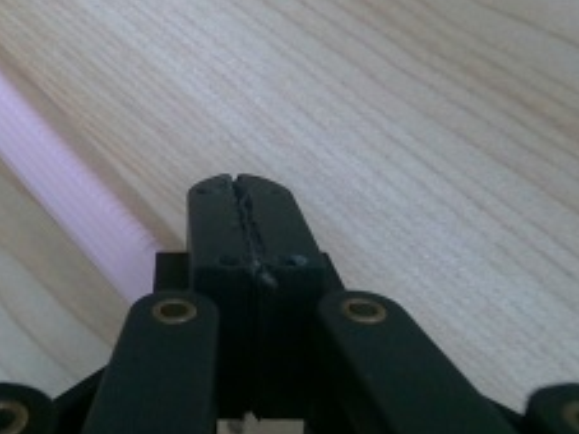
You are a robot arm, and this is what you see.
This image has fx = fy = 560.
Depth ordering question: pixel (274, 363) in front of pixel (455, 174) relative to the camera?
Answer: yes
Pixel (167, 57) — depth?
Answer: approximately 11.7 cm
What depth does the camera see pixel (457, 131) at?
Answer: approximately 11.8 cm
